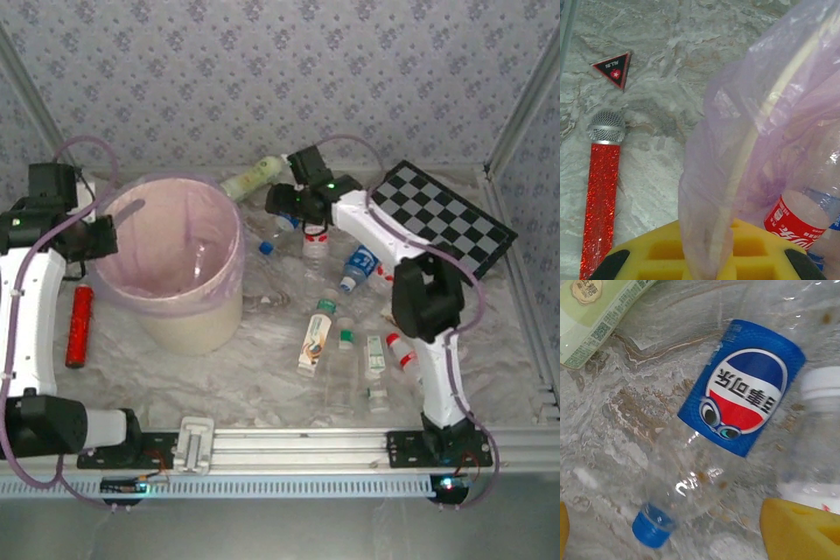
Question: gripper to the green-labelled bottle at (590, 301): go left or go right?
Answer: left

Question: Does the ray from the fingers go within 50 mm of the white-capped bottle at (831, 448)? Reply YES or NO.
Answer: NO

